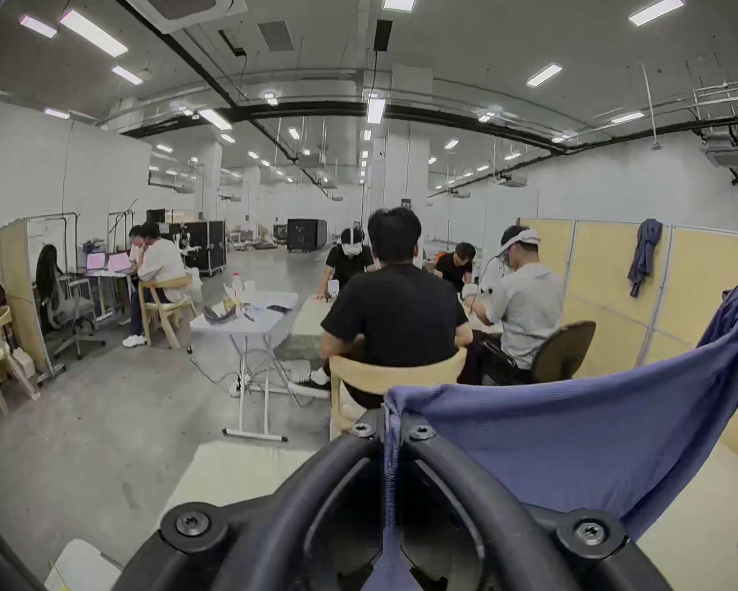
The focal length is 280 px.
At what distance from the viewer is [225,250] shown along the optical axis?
20.421ft

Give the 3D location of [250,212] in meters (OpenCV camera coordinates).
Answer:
(-3.292, -2.235, 7.072)

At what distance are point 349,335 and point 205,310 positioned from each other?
75.6 cm

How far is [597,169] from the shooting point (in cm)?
499.5

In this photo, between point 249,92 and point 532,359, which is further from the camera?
point 249,92

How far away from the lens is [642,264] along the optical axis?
1.163 m

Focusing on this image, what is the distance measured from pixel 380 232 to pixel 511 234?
3.079ft

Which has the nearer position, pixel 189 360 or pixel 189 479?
pixel 189 479

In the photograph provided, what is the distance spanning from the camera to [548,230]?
7.497ft

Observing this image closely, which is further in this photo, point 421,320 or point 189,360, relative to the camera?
point 189,360

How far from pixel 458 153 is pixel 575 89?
3741mm

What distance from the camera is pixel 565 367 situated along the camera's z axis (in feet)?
3.754

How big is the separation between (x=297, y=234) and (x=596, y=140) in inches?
338.67

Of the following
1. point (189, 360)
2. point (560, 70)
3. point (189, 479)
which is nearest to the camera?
point (189, 479)

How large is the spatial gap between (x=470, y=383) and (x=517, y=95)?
7647mm

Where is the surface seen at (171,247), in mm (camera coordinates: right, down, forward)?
(-1965, -456, 2324)

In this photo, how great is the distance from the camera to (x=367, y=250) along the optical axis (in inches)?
105.57

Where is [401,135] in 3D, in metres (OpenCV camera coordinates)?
(0.670, -3.627, 5.635)

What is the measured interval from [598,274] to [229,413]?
2.809 metres

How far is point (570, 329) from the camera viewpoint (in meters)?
1.044

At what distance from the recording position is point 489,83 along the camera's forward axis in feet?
17.263

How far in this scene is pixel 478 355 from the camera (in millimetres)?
1589

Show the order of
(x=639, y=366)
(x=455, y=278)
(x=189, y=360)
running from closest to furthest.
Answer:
1. (x=639, y=366)
2. (x=189, y=360)
3. (x=455, y=278)
